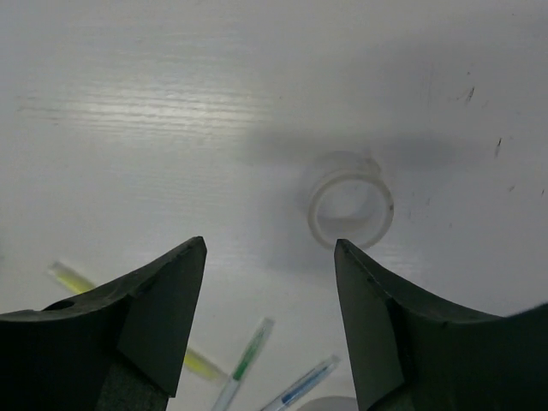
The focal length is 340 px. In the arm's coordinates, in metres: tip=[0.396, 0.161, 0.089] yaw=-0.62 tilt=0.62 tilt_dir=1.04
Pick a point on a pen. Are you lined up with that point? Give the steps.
Pen: pixel (322, 370)
Spot straight below the gripper: (279, 205)
Offset right in the image ≈ 0.032 m
Offset up in the image ≈ -0.129 m
Image right, in the arm's axes = (cos(yaw), sin(yaw)) = (cos(-0.62), sin(-0.62)) = (0.814, -0.581)
Image up, in the arm's axes = (-sin(yaw), cos(yaw)) = (0.581, 0.814)
Move = offset right × image right + offset up × image up = 0.032 × (0.814, -0.581) + (-0.129) × (0.581, 0.814) = (-0.049, -0.124) m
Target = tip + move = (0.396, 0.161) + (-0.049, -0.124) = (0.347, 0.037) m
Length of the move = √((-0.049)² + (-0.124)²) = 0.133 m
Lined up (within 0.02 m)? 0.133 ≥ 0.02, so no
